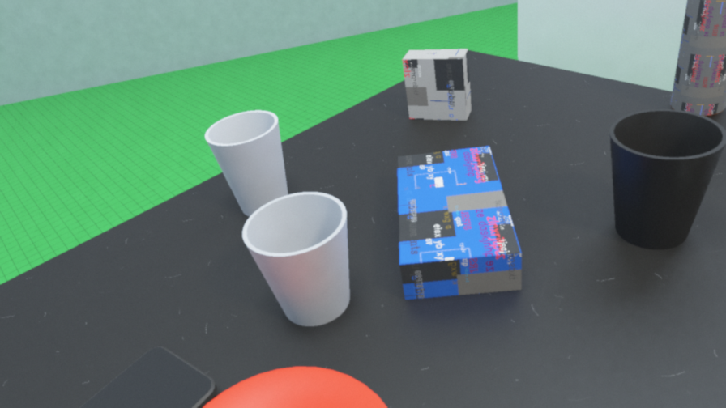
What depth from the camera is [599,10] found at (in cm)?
84.3

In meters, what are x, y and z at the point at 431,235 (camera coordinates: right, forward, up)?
(0.055, 0.451, -0.025)

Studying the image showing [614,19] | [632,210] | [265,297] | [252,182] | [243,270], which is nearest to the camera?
[632,210]

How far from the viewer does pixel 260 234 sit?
0.440 metres

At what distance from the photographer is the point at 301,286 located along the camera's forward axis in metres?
0.410

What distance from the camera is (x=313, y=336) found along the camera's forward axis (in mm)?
434

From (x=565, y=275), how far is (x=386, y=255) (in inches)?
5.95

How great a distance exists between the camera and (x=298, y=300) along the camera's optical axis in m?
0.421

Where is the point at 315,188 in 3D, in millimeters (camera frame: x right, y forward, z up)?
(-52, 612, 17)

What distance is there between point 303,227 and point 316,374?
0.411 ft

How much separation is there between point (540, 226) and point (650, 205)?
97 millimetres

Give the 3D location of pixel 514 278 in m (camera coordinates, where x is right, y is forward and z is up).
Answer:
(0.117, 0.432, -0.057)

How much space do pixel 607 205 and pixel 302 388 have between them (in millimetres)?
317

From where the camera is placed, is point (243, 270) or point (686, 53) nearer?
point (243, 270)

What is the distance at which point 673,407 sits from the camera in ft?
1.115

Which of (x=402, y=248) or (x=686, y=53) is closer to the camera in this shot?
(x=402, y=248)

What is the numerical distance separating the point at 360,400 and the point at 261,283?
16.8 cm

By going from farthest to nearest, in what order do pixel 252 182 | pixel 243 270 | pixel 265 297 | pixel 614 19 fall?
pixel 614 19
pixel 252 182
pixel 243 270
pixel 265 297

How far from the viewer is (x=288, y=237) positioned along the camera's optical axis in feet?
1.516

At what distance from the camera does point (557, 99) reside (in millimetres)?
692

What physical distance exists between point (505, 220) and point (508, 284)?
52mm

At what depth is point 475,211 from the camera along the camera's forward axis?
0.467 metres

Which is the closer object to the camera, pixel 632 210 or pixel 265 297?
pixel 632 210
